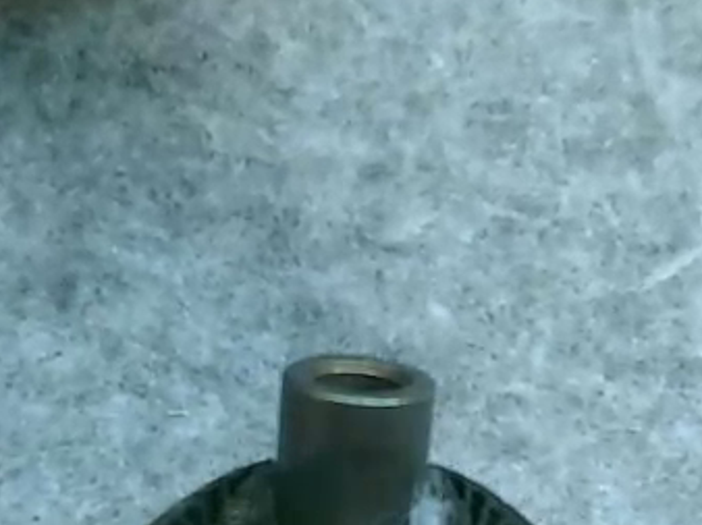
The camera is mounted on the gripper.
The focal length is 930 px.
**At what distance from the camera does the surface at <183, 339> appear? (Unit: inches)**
6.2 in

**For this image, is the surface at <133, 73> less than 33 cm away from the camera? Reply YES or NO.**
YES

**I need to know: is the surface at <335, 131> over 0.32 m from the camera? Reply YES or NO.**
NO

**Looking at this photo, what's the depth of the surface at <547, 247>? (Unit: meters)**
0.156 m

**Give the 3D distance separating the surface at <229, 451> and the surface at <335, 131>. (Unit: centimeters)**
5.7 cm

